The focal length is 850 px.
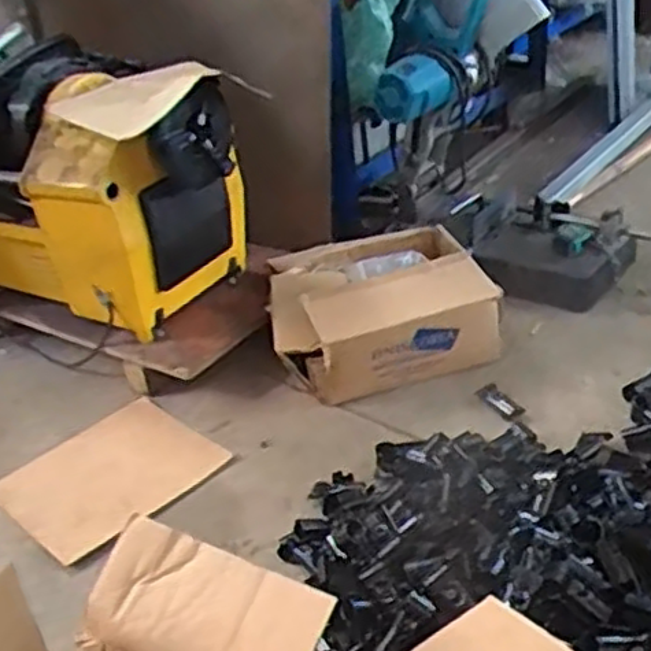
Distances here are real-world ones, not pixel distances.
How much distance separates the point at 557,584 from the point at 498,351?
1.929ft

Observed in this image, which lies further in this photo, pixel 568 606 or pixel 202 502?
pixel 202 502

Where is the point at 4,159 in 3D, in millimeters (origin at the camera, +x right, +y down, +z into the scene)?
(-597, -308, 1597)

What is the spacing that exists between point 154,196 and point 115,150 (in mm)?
122

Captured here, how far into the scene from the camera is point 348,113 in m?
1.820

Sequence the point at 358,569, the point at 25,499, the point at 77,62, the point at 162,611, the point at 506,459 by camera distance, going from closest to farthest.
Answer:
the point at 162,611, the point at 358,569, the point at 506,459, the point at 25,499, the point at 77,62

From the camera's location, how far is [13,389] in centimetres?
160.7

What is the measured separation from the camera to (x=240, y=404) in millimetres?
1455

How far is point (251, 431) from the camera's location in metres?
1.364

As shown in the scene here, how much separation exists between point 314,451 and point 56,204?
24.41 inches

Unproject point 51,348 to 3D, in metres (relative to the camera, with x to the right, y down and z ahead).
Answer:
(-0.539, 0.046, 1.674)

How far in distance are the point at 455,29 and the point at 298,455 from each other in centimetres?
83.8

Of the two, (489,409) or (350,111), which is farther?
(350,111)

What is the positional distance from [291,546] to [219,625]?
28.9 centimetres

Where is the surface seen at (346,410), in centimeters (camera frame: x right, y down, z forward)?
(3.3, 13.7, 136.9)

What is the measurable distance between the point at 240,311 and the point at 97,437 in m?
0.327

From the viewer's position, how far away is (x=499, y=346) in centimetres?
144.2

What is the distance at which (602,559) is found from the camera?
973 millimetres

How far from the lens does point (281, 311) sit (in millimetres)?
1439

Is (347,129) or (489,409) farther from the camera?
(347,129)

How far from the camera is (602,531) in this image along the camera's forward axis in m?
0.998

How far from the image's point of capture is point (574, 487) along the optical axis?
110.7 centimetres

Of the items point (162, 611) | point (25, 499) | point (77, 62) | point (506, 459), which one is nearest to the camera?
point (162, 611)
